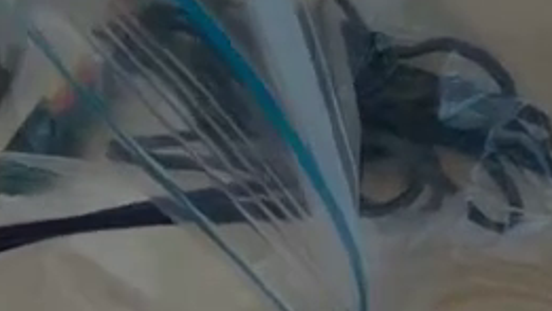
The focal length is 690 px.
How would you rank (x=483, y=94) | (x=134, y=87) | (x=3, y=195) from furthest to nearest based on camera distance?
(x=3, y=195) → (x=134, y=87) → (x=483, y=94)

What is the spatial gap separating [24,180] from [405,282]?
0.142 meters

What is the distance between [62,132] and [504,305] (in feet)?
0.511

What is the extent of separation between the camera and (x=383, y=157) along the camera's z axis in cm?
19.4

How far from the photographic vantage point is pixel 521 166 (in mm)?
180

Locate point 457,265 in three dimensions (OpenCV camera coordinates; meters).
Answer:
(0.051, 0.031, 0.188)

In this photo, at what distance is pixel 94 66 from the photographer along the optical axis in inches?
9.14

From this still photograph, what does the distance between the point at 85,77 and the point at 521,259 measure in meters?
0.149

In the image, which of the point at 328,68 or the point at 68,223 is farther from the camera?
the point at 68,223

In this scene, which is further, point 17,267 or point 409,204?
point 17,267

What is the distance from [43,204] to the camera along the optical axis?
0.248 m

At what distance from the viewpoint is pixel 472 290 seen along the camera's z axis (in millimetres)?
187

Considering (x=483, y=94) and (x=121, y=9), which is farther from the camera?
(x=121, y=9)

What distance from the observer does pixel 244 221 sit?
21.3 centimetres

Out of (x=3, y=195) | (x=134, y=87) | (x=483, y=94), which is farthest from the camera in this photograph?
(x=3, y=195)

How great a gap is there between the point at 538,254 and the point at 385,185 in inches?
1.79

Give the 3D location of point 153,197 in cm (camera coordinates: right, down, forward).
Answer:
(-4.0, 1.4, 22.7)

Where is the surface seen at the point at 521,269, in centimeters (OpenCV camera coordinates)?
(6.7, 3.1, 18.1)

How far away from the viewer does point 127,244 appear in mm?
235

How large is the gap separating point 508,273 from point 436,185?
0.031 m

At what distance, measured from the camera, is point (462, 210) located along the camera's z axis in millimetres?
187

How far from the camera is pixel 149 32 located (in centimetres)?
22.1

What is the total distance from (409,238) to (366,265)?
0.015 metres
